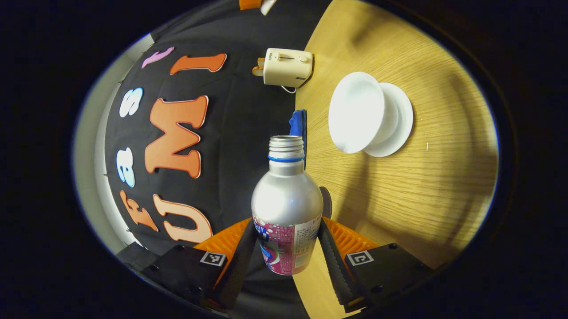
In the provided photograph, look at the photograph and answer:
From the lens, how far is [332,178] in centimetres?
23.1

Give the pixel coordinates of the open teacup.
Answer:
(356, 113)

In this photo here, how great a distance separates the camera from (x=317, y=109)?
1.075 feet

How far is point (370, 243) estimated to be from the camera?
0.076m

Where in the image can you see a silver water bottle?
(287, 200)

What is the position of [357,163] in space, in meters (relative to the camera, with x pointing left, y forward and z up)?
(-0.095, 0.167, -0.002)

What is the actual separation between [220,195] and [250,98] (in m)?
0.473

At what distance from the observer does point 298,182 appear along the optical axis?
0.323 ft

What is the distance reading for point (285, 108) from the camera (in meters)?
0.580

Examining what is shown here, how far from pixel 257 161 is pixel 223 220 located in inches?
12.54

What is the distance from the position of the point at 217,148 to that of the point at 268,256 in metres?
0.485

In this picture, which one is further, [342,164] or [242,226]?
[342,164]

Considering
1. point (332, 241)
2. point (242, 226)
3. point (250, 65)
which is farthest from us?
point (250, 65)

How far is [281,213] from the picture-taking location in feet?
0.297

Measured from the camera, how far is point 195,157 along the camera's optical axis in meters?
0.474

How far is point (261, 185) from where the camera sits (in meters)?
0.105

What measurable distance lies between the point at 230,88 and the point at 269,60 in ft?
0.906

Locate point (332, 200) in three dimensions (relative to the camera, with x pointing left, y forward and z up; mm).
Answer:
(-82, 224, -76)

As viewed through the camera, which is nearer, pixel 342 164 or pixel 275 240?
pixel 275 240
